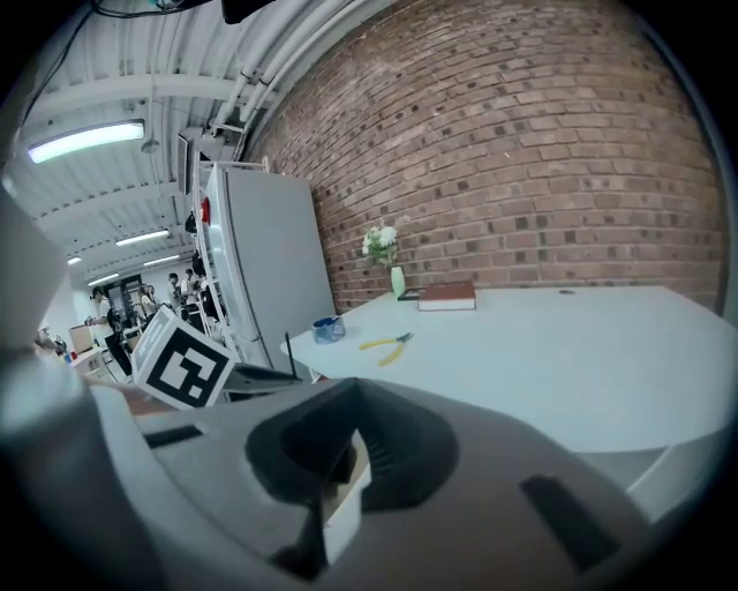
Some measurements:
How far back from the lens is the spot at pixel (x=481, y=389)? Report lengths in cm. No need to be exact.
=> ~19 centimeters.
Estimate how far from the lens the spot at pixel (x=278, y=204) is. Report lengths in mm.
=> ~777 millimeters.
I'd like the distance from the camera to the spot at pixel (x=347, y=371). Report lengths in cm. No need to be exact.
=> ~30 centimeters.
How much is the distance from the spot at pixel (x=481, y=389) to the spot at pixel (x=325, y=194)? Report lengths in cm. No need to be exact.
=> ~111 centimeters.
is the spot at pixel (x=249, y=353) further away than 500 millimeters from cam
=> Yep.
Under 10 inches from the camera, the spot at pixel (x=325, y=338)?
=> Nope.
